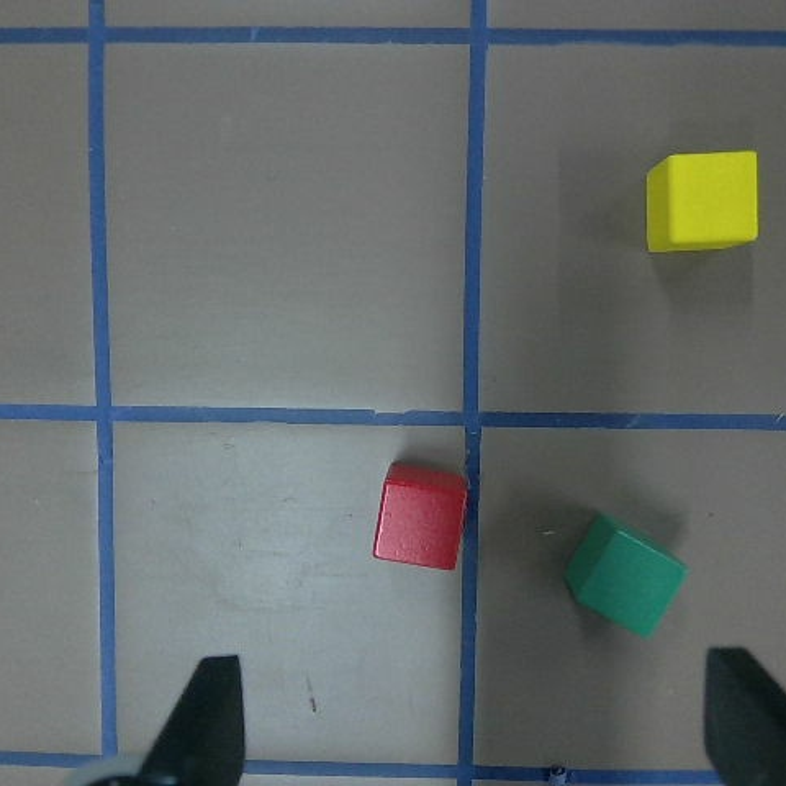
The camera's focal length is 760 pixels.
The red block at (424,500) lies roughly 28 centimetres from the fingertips.
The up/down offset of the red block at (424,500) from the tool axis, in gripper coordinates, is 3 centimetres down.
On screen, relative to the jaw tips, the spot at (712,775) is lower.
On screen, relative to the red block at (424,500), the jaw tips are lower.
